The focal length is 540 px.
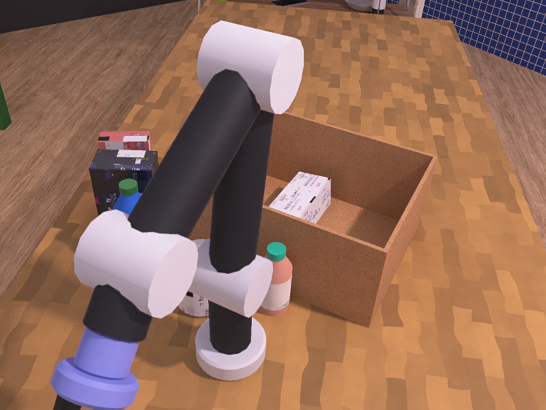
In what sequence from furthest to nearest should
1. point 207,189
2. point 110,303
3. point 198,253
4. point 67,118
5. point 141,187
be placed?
point 67,118
point 141,187
point 198,253
point 207,189
point 110,303

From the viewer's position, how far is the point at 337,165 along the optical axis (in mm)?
1108

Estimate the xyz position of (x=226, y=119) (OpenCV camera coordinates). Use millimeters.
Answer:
(-47, -87, 548)

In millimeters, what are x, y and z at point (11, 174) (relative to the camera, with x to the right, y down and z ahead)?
(-1060, -123, 2183)

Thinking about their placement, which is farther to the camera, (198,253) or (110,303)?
(198,253)

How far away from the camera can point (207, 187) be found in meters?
0.544

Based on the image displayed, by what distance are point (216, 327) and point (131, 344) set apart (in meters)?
0.258

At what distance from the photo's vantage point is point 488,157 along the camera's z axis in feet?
4.334

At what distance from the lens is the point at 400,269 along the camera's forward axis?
1.001m

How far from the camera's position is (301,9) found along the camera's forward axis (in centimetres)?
210.7

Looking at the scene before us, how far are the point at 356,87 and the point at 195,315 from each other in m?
0.961

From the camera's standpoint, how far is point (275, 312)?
0.894 meters

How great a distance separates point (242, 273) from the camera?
2.274ft

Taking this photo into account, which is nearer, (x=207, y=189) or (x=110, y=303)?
(x=110, y=303)

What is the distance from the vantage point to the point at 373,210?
3.697 feet

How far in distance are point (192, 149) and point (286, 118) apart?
23.26 inches

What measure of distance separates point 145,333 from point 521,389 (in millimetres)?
592

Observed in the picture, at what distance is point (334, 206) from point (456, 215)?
0.258 meters

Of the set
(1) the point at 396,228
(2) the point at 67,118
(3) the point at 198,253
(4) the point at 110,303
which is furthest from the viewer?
(2) the point at 67,118

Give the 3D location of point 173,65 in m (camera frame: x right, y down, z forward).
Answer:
(-0.305, -0.429, 1.655)

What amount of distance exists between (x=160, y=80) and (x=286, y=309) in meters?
0.919

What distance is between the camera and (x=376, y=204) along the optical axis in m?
1.115

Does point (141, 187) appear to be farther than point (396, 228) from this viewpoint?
Yes
